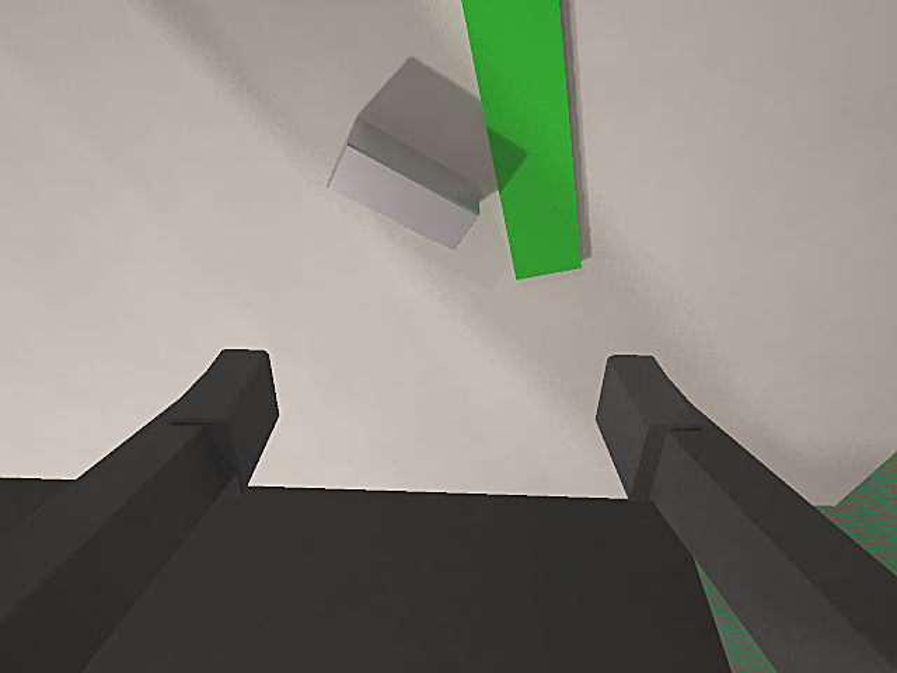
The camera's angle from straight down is 44°.
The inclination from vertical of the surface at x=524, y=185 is 90°.
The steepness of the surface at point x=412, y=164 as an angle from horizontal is 90°.
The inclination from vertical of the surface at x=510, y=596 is 0°.
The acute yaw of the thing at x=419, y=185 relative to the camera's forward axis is 60°.
